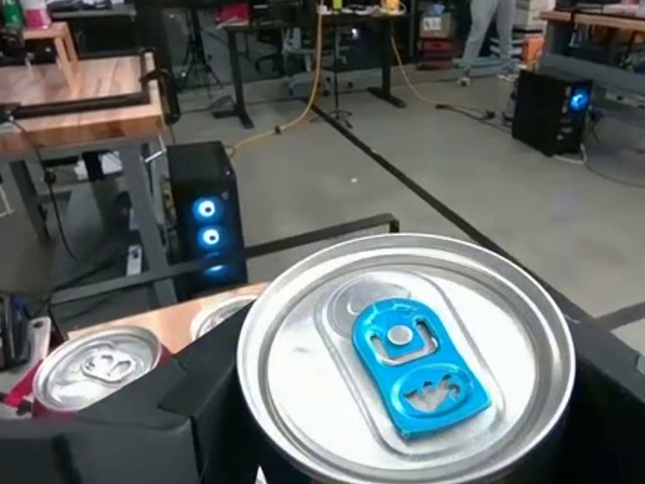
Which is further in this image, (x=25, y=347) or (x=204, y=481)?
(x=25, y=347)

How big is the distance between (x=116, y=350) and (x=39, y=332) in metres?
0.299

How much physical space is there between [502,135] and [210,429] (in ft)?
12.188

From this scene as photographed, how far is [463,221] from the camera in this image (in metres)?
2.385

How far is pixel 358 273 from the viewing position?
0.299 ft

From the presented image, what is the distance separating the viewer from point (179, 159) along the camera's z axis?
1.890 metres

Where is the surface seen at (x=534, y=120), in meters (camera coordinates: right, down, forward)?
(1.410, -0.807, 3.089)

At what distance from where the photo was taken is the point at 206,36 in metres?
4.135

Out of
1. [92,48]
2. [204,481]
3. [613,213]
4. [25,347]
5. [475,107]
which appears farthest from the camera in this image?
[475,107]

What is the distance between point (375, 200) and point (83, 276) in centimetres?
145.2

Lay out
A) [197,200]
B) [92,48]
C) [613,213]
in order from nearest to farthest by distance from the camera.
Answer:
[197,200] → [92,48] → [613,213]

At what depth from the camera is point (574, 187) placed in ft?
8.709

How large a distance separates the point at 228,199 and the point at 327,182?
1.147m

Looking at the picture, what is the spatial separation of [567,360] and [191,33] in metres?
4.513

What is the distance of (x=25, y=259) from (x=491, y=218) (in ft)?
7.045

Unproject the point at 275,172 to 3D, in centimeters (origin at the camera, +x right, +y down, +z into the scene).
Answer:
(-28.4, -43.4, 301.8)

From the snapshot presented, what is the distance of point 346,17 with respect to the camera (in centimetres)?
361.1

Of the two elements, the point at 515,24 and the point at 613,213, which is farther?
the point at 515,24

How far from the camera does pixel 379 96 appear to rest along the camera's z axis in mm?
4425

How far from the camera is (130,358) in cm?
23.1

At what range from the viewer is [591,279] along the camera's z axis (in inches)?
74.98

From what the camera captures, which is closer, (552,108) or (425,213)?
(425,213)

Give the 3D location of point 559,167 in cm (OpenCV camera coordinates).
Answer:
(147.9, -46.2, 288.9)
